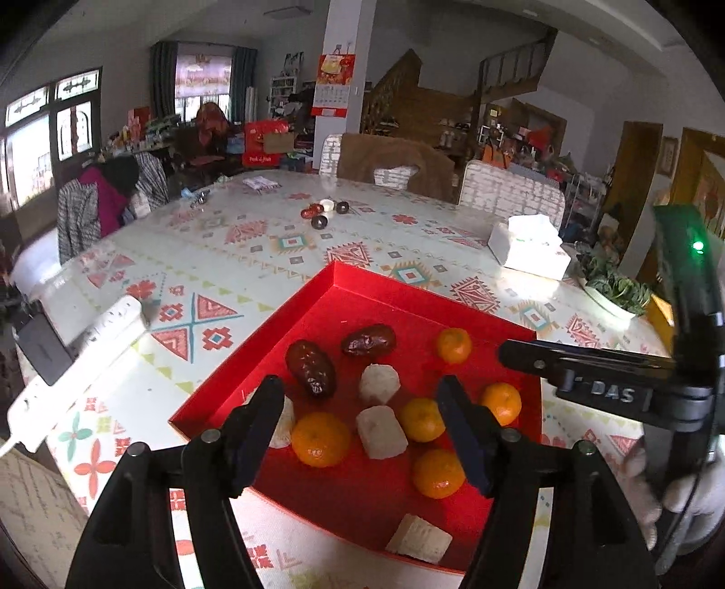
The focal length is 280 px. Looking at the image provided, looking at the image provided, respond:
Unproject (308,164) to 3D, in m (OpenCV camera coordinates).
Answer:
(-0.493, -1.321, 2.338)

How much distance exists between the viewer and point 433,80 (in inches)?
126.55

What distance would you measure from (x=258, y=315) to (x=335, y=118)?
2.530 m

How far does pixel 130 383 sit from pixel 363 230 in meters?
0.405

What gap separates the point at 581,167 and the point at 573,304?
446.7 cm

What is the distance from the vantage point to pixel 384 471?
0.164m

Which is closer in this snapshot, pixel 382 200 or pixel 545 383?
pixel 545 383

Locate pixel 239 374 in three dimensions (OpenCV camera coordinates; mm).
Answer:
(-95, 54, 199)

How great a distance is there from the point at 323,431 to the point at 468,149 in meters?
3.053

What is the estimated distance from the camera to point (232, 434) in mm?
75

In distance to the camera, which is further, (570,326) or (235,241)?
(235,241)

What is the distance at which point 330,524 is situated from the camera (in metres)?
0.131

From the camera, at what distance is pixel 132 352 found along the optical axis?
8.14 inches

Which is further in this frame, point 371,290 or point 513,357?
point 371,290

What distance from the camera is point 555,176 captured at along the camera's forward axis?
210.0 cm

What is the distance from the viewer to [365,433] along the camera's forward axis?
16.4 cm

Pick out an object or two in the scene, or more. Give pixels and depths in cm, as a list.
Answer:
- red tray (349, 290): 31.4 cm

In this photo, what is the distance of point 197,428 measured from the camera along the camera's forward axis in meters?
0.161
